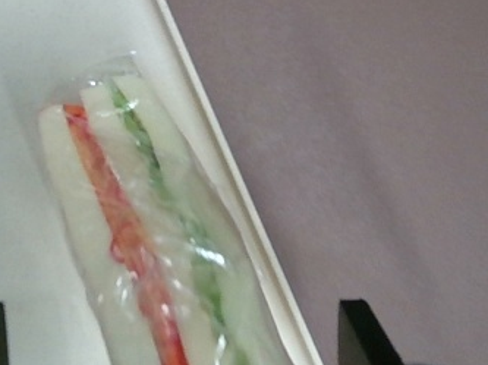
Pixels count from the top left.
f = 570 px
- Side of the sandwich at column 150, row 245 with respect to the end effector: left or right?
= left
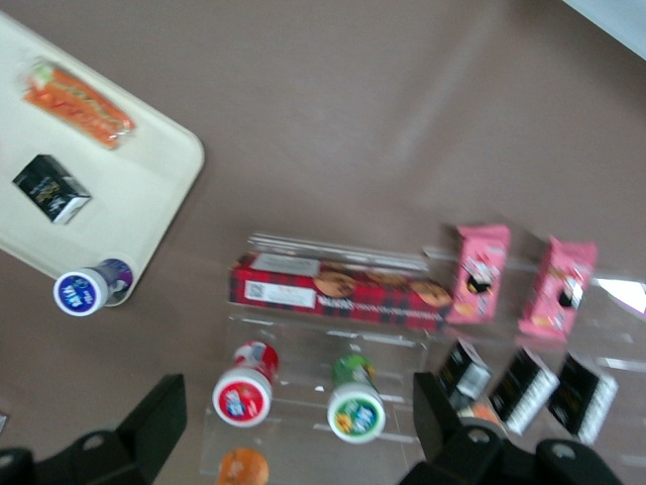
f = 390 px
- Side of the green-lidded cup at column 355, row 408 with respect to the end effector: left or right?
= right
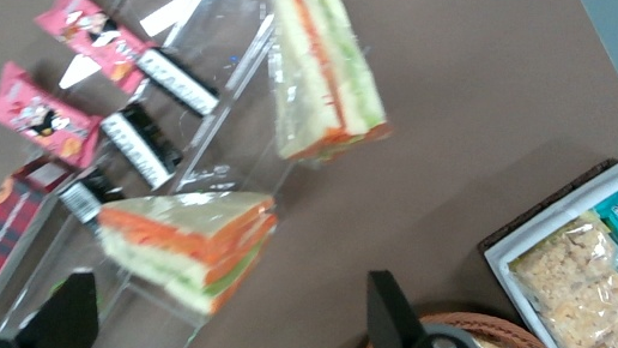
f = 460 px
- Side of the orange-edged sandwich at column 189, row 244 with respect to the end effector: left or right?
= left
